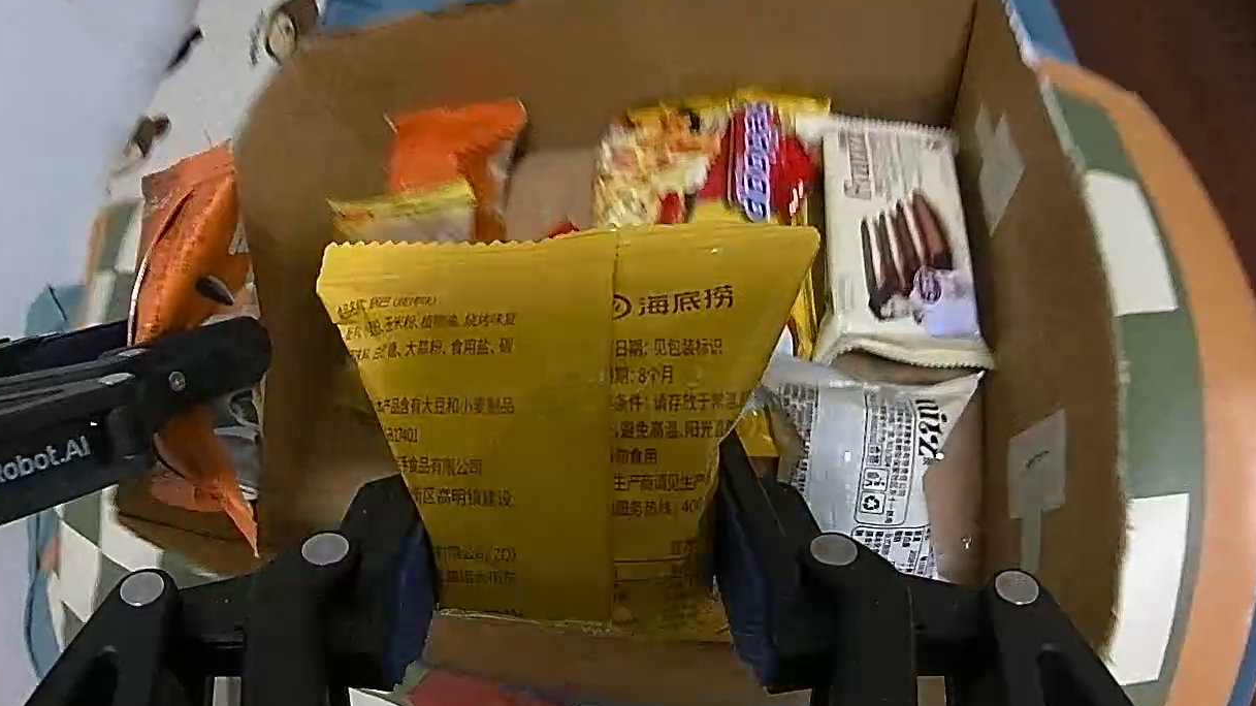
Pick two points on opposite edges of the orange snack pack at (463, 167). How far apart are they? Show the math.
Real span ≈ 6.1 cm
Endpoints: (389, 163), (509, 171)
Apparent span = √((509 - 389)² + (171 - 163)²) = 120 px
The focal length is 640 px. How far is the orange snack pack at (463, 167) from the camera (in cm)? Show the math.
Distance from the camera = focal length × real span / apparent span = 640 × 6.1 / 120 = 32.5 cm
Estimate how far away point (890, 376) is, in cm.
20.3
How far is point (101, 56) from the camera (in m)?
0.902
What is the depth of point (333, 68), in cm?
30.6
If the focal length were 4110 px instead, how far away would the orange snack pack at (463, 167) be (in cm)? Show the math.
Distance from the camera = focal length × real span / apparent span = 4110 × 6.1 / 120 = 208.9 cm
